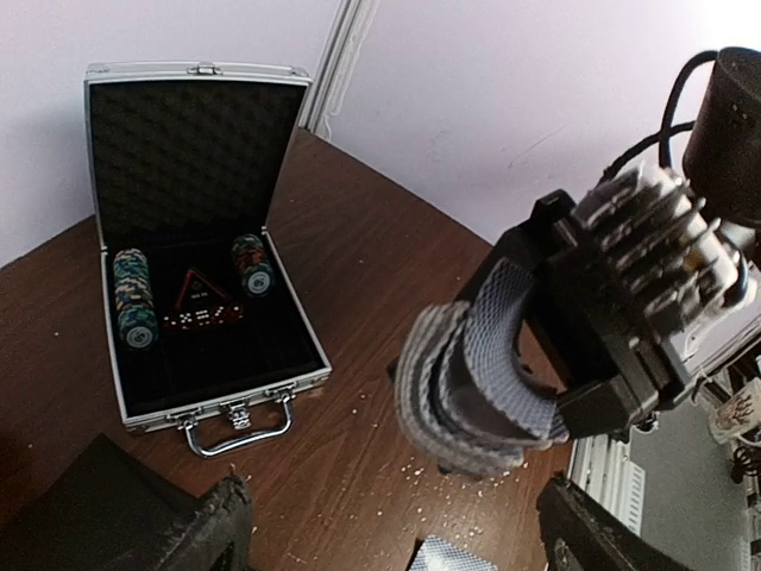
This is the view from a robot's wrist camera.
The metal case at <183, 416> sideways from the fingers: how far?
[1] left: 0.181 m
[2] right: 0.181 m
[1]
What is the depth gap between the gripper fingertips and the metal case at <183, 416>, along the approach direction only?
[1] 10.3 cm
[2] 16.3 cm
[2]
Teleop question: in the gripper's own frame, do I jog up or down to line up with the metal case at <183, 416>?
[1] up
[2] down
[2]
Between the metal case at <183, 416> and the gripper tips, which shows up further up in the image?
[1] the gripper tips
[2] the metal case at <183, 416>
[2]
